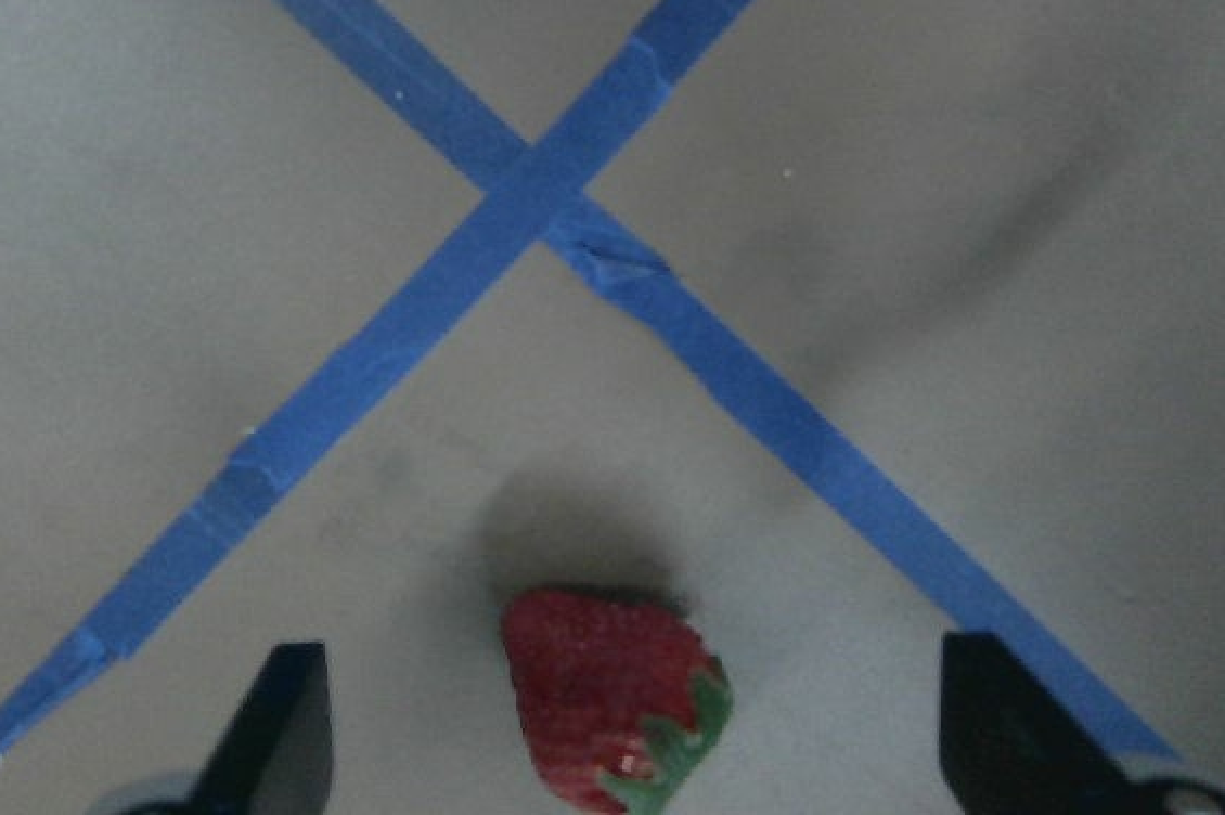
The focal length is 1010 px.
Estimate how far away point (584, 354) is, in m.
0.158
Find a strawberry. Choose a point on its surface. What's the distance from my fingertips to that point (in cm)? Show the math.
Where the fingertips would meet: pixel (627, 660), depth ≈ 16.0 cm
Strawberry: pixel (623, 696), depth ≈ 14.4 cm
Forward = object depth - fingertip depth = 14.4 - 16.0 = -1.6 cm
Right of the fingertips ≈ -0.2 cm
Down from the fingertips ≈ -0.1 cm
Straight-line distance = √(forward² + right² + down²) = √((-1.6)² + (-0.2)² + (-0.1)²) = 1.6 cm
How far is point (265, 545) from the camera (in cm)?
16.2
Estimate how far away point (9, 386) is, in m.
0.154
